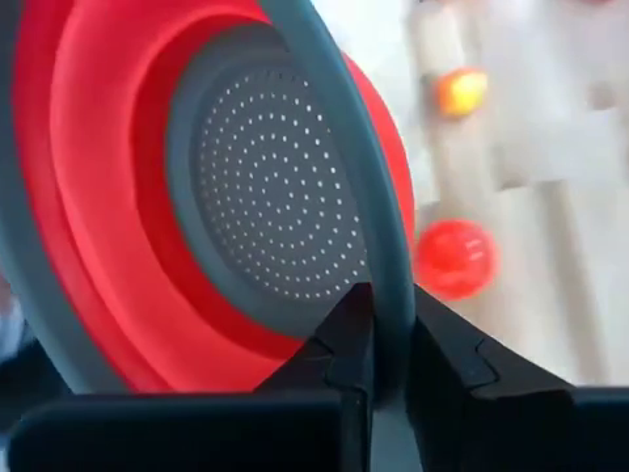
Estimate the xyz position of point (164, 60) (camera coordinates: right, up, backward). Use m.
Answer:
(-0.053, 0.063, -0.157)

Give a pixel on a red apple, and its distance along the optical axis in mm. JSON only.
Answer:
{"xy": [455, 256], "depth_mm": 270}

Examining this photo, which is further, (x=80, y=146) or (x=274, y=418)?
(x=80, y=146)

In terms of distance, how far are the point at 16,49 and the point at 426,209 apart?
0.248 metres

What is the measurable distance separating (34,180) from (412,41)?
276 mm

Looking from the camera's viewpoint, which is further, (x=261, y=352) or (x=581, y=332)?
(x=581, y=332)

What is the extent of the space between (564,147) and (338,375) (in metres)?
0.301

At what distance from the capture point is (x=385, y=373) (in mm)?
84

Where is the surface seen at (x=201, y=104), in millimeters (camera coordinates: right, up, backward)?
(-41, 49, -162)

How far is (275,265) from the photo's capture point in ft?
0.524

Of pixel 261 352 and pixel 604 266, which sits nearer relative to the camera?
pixel 261 352

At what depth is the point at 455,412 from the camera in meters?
0.063

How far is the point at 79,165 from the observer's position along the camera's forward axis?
17.8cm

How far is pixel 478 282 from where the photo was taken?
0.266 metres

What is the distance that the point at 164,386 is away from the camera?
0.533 ft

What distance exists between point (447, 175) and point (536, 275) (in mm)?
96

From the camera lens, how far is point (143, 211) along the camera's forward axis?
0.603ft

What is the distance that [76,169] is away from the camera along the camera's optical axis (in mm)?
178
